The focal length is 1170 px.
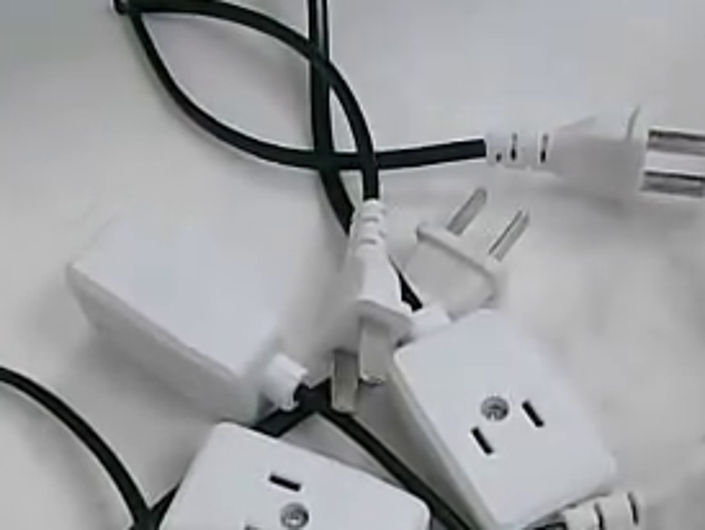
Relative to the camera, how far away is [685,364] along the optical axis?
23.7 cm

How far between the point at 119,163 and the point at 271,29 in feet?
0.154

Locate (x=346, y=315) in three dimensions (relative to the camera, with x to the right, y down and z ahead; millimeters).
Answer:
(-1, 10, 228)

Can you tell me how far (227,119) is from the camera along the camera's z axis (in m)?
0.271

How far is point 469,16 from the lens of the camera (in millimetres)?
281

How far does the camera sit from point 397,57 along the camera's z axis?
10.86 inches

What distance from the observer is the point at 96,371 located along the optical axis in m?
0.243

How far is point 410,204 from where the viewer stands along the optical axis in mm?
256

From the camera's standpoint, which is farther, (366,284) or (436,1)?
(436,1)

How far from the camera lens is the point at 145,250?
0.235 metres

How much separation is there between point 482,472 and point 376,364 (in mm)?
30

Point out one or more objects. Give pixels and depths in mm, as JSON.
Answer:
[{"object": "white outlet socket", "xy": [294, 515], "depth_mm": 213}]

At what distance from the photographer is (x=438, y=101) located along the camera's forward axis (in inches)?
10.61

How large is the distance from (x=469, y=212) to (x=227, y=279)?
57 millimetres

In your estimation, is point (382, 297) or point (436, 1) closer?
point (382, 297)

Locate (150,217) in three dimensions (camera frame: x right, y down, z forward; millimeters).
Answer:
(-41, -10, 240)

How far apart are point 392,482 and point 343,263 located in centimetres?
5.1
